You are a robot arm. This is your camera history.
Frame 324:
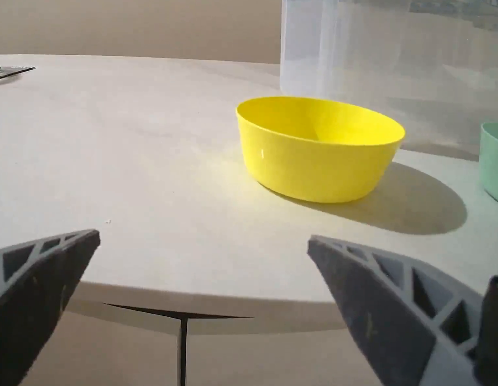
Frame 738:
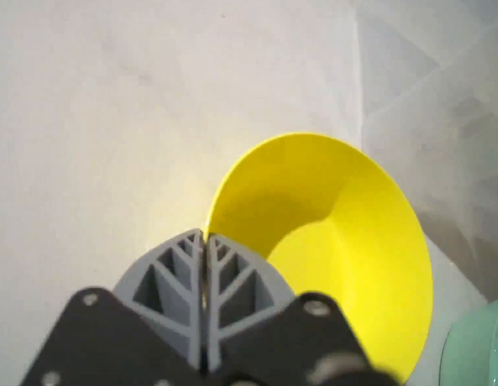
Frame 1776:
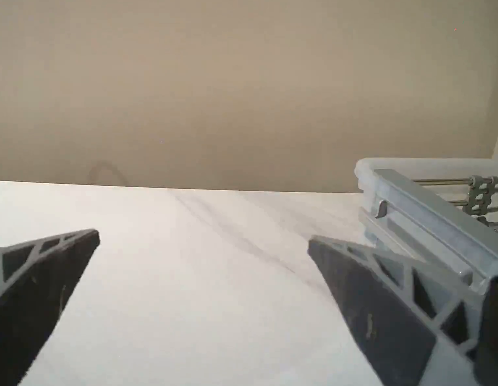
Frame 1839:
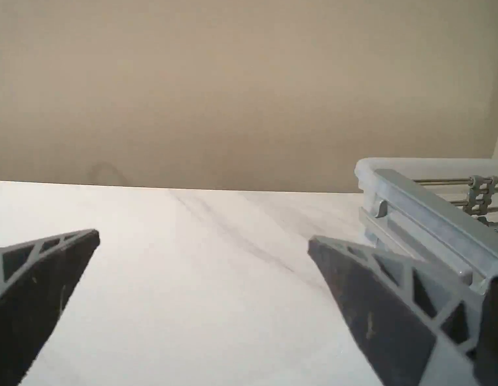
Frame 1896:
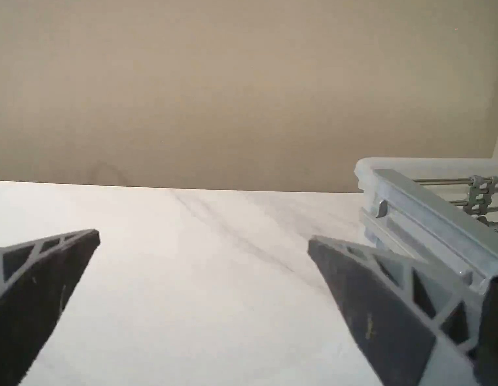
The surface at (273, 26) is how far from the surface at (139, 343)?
87.6 centimeters

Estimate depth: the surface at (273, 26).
89.7 centimeters

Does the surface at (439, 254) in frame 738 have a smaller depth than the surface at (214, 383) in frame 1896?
yes

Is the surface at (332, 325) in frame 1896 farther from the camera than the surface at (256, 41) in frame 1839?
no

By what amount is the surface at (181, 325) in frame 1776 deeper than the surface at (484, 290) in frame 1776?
19.3 centimeters

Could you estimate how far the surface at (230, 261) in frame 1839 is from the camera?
57.0 centimeters

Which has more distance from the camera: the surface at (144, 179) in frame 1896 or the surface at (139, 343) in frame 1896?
the surface at (144, 179) in frame 1896

